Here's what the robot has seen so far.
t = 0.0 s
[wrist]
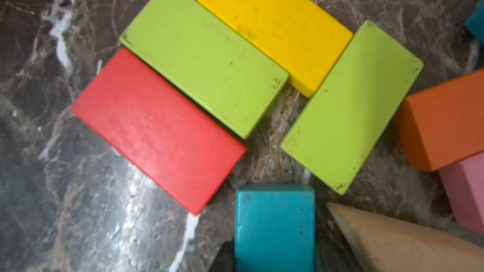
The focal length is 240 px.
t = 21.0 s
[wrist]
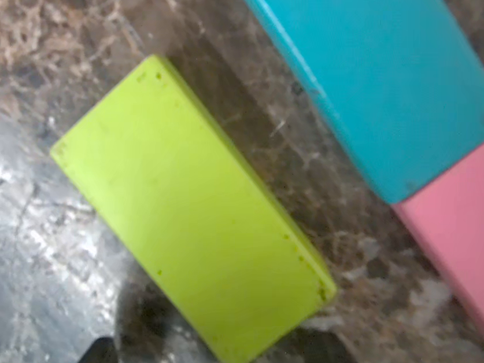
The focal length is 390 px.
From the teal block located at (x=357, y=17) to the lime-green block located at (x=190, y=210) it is 5 cm.
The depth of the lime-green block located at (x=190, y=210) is 8 cm.
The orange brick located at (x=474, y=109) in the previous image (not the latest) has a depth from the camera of 9 cm.
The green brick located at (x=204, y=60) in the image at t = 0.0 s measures 3 cm across.
